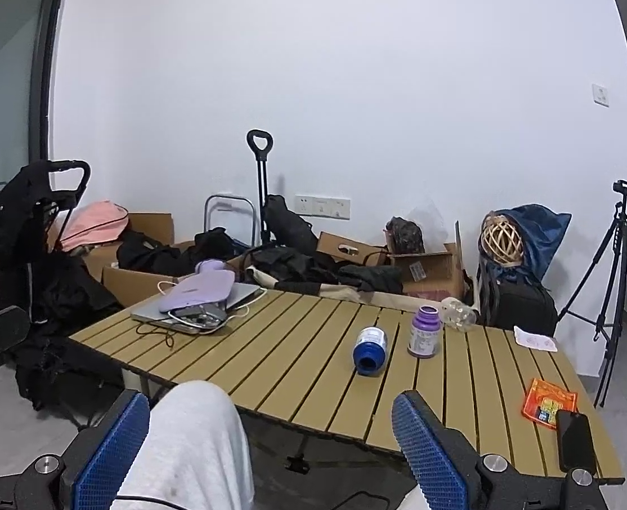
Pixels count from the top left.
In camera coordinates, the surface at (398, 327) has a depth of 814 mm.
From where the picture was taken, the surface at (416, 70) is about 1241 mm away.
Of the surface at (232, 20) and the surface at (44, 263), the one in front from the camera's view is the surface at (44, 263).
